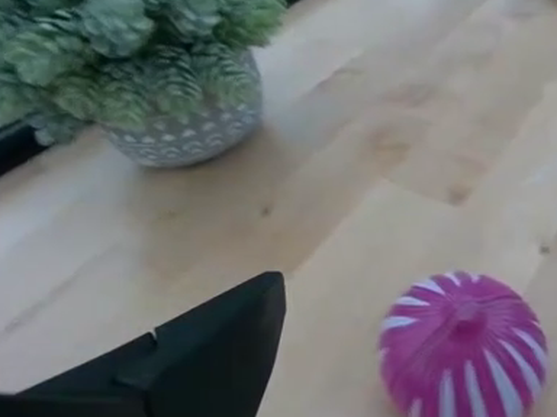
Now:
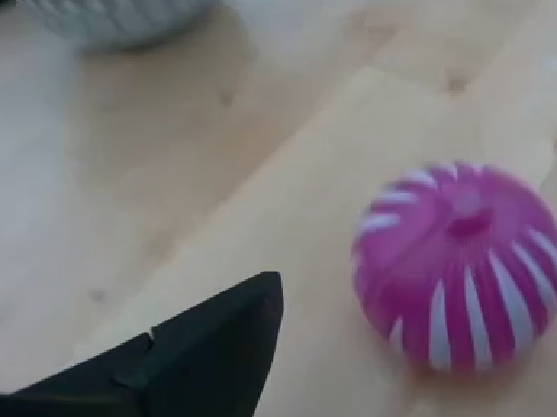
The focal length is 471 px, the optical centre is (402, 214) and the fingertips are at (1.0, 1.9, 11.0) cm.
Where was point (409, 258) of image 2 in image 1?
[424, 353]
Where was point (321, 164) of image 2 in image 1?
[347, 267]
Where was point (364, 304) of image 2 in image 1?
[389, 388]
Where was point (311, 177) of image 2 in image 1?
[339, 278]
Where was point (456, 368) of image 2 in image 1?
out of view
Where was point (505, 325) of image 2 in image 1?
[499, 406]
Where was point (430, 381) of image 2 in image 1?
out of view
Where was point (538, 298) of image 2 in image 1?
[525, 385]
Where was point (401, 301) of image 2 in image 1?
[417, 387]
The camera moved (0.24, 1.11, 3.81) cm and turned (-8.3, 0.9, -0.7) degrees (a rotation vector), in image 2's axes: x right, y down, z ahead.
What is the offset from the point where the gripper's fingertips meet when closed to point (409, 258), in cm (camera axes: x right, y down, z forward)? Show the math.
Match in image 1: (424, 353)
Lens distortion: small
With the camera's turn undone = (424, 353) rotated by (8.3, -0.9, 0.7) degrees = (415, 282)
Disparity in y = 282 - 258 = 24 px
Pixels from centre = 282 - 214 = 68 px
Depth = (focal length * move down - pixels from centre * move ahead) / disparity = (471 * 1.11 - 68 * 3.81) / 24 = (522.81 - 259.08) / 24 = 263.73 / 24 = 11.0 cm
Right of the camera = (x - centre x) * depth / focal length = (409 - 402) * 11.0 / 471 = 0.2 cm
Down from the camera = (y - centre y) * depth / focal length = (258 - 214) * 11.0 / 471 = 1.0 cm
Offset = (right, down, depth) - fingertips = (0.2, 1.0, 11.0) - (1.0, 1.9, 11.0) = (-0.8, -0.9, 0.0) cm
Between the fingers? yes
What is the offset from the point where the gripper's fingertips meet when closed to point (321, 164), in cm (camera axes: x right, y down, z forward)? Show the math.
Match in image 1: (347, 267)
Lens distortion: small
With the camera's turn undone = (347, 267) rotated by (8.3, -0.9, 0.7) degrees = (340, 198)
Disparity in y = 198 - 164 = 34 px
Pixels from centre = 198 - 214 = -16 px
Depth = (focal length * move down - pixels from centre * move ahead) / disparity = (471 * 1.11 - (-16) * 3.81) / 34 = (522.81 - (-60.96)) / 34 = 583.77 / 34 = 17.2 cm
Right of the camera = (x - centre x) * depth / focal length = (321 - 402) * 17.2 / 471 = -3.0 cm
Down from the camera = (y - centre y) * depth / focal length = (164 - 214) * 17.2 / 471 = -1.8 cm
Offset = (right, down, depth) - fingertips = (-3.0, -1.8, 17.2) - (1.0, 1.9, 11.0) = (-4.0, -3.7, 6.2) cm
Between the fingers? no
